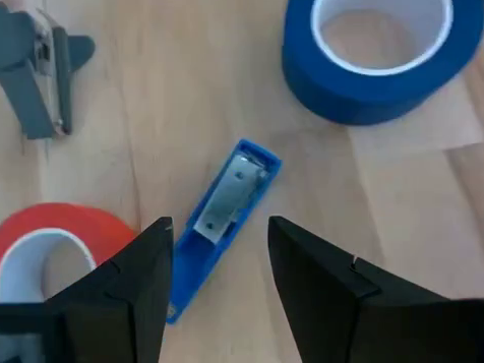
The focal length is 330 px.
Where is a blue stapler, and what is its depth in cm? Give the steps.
Location: (249, 171)
Edge pixels: (189, 217), (229, 244)
Size in pixels = √((229 - 189)² + (244 - 217)²) = 48 px
Actual size ≈ 1.9 cm
Depth = focal length · actual size / size in pixels = 330 · 1.9 / 48 = 13.1 cm
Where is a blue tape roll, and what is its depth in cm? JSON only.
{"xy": [353, 98], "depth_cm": 10.5}
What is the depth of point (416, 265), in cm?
11.5
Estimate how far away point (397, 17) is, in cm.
12.7
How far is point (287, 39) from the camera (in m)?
0.113
